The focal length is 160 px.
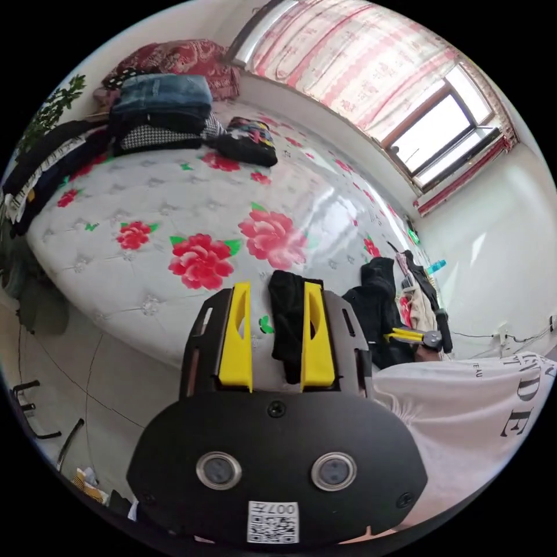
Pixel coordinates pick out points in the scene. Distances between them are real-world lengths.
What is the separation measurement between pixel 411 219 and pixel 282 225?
250.8 centimetres

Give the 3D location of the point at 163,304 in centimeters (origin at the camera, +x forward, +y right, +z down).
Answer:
(23.5, -20.1, 3.9)

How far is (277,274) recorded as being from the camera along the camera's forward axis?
369 mm

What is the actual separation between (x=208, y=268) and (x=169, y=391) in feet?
0.80

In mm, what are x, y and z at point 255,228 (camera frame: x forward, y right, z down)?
(415, -67, -141)

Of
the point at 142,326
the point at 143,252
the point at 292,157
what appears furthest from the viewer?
the point at 292,157

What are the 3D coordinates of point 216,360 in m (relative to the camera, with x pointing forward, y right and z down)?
(0.066, -0.030, 0.036)

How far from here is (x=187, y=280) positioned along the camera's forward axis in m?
0.28

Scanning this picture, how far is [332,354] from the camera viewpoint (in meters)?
0.07

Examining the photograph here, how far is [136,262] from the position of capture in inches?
9.18

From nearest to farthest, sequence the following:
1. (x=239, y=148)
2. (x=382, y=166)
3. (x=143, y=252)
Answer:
(x=143, y=252)
(x=239, y=148)
(x=382, y=166)

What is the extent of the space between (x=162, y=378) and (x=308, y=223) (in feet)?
1.95

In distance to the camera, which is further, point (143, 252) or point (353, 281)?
point (353, 281)

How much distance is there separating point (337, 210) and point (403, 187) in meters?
1.75

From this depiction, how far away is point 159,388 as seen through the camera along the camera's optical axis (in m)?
0.19

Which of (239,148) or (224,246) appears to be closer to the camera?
(224,246)

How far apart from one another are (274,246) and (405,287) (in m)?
0.87

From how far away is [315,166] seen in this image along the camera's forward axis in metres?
0.91

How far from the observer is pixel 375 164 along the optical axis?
1.45m

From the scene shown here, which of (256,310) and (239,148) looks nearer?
(256,310)

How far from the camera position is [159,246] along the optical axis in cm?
27.0

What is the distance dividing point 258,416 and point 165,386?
27.7 centimetres

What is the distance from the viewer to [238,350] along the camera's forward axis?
7.2 centimetres
